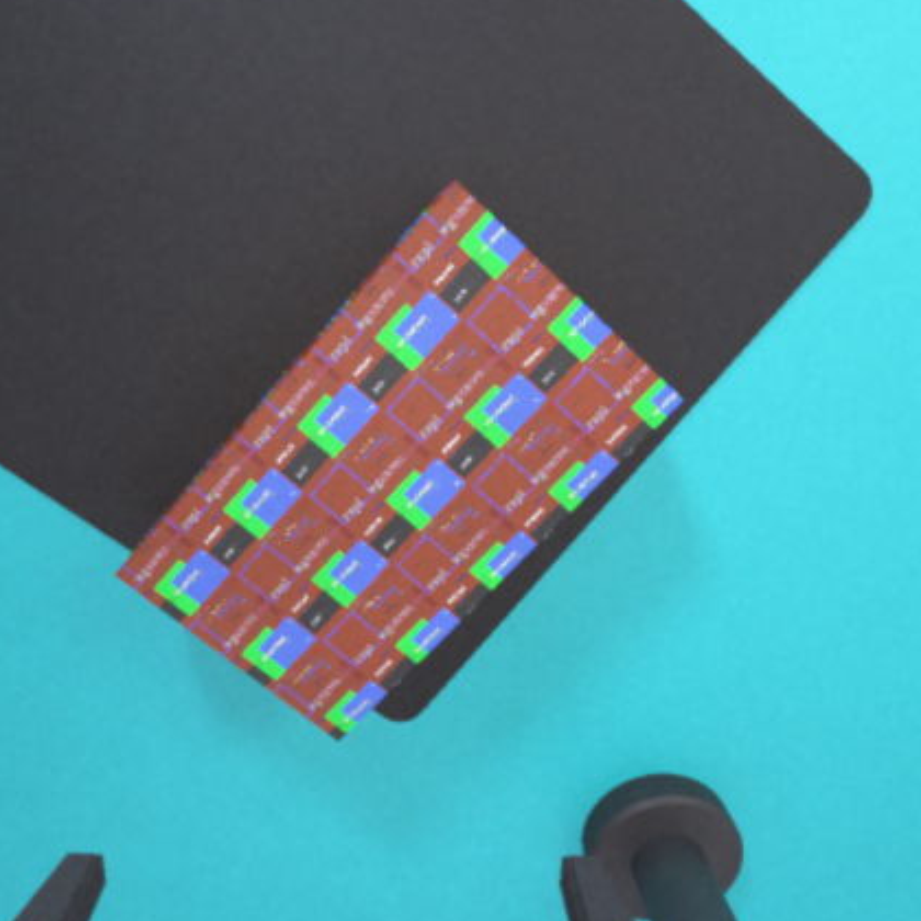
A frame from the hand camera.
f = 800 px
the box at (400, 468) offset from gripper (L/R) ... right 1.2 cm
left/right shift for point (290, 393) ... left 3.4 cm
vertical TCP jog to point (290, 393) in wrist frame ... up 3.3 cm
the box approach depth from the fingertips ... 21.6 cm
